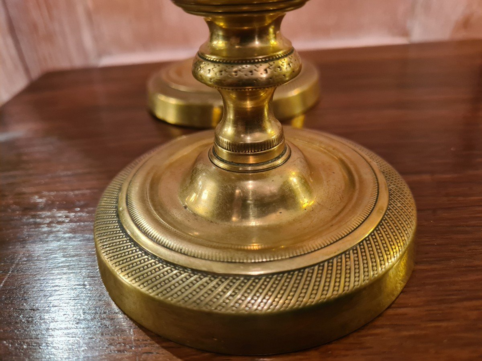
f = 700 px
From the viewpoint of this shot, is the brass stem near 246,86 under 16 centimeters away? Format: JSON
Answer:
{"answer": false}
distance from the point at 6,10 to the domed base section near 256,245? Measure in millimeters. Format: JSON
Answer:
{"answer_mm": 476}
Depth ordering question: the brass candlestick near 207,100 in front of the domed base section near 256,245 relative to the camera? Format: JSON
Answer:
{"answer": false}
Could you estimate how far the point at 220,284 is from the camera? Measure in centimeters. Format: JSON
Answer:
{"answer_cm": 26.6}
